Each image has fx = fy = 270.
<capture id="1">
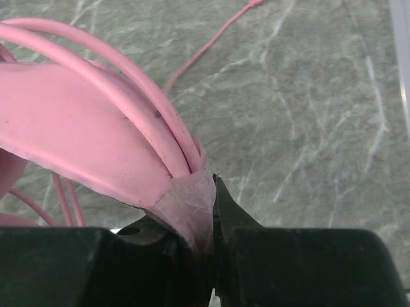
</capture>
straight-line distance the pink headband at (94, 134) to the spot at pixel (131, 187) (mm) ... 21
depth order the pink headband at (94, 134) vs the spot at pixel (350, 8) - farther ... spot at pixel (350, 8)
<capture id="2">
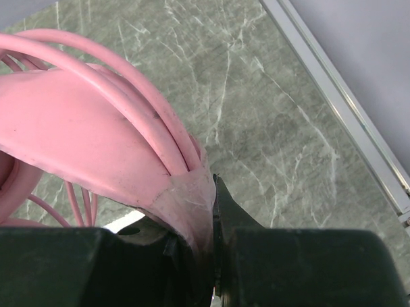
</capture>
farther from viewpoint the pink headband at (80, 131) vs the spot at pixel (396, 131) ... spot at pixel (396, 131)
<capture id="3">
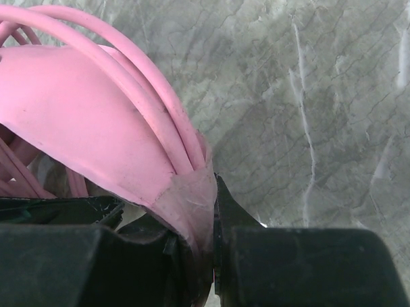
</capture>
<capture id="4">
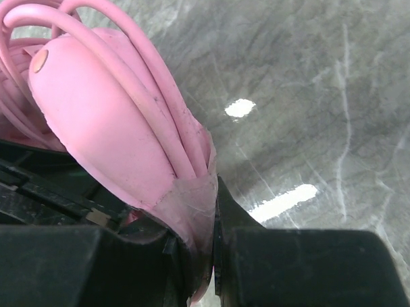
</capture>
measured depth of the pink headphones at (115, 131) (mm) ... 84
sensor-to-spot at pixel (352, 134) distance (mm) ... 174
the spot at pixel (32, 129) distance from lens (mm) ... 155
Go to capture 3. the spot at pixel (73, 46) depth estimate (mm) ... 87
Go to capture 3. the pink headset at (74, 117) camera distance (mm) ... 86
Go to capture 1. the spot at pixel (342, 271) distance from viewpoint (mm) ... 30
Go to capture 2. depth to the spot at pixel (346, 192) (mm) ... 392
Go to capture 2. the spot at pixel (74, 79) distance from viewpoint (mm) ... 96
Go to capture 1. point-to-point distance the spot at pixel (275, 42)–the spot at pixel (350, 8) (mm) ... 113
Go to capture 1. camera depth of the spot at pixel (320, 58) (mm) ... 338
